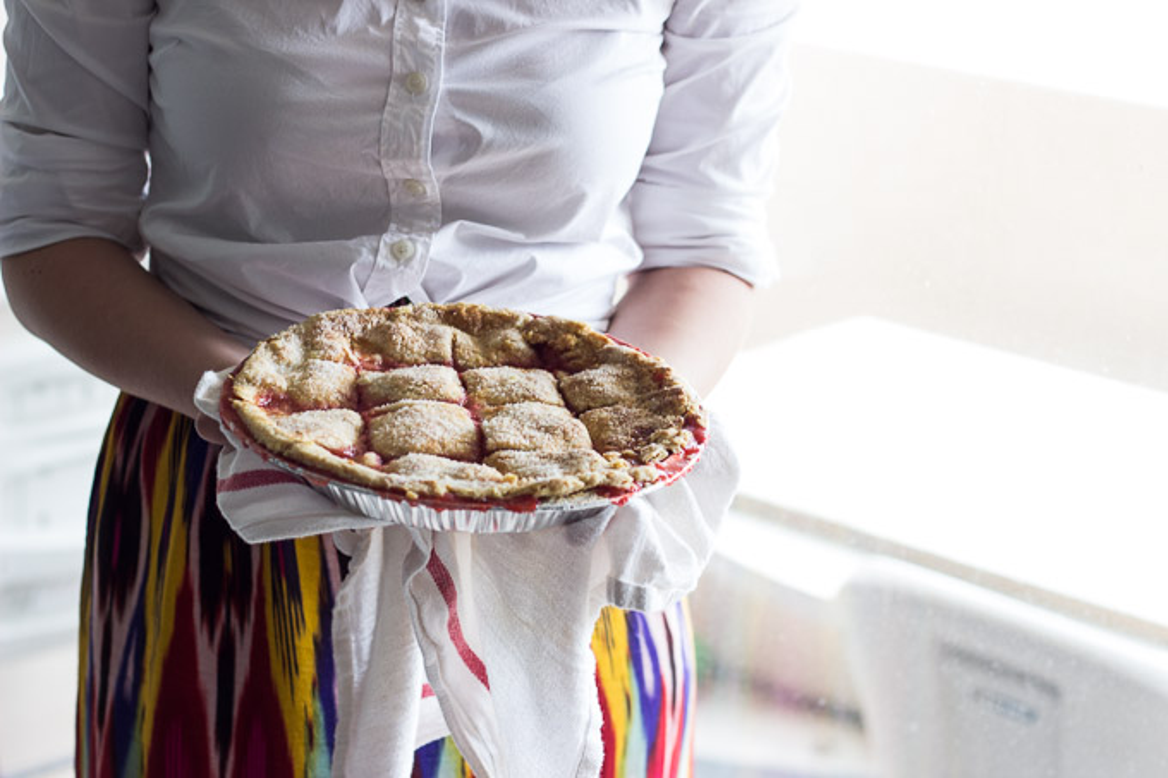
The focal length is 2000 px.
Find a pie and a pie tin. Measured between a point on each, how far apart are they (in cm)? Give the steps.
Pie: pixel (466, 407), depth ~ 105.0 cm
Pie tin: pixel (437, 509), depth ~ 92.0 cm
Difference across the image ~ 4.6 cm
Depth difference = 105.0 - 92.0 = 13.0 cm
Total distance = sqrt(difference across the image**2 + depth difference**2) = sqrt(4.6**2 + 13.0**2) = 13.8 cm
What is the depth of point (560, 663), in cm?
100.8
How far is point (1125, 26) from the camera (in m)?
1.496
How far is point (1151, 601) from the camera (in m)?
1.545
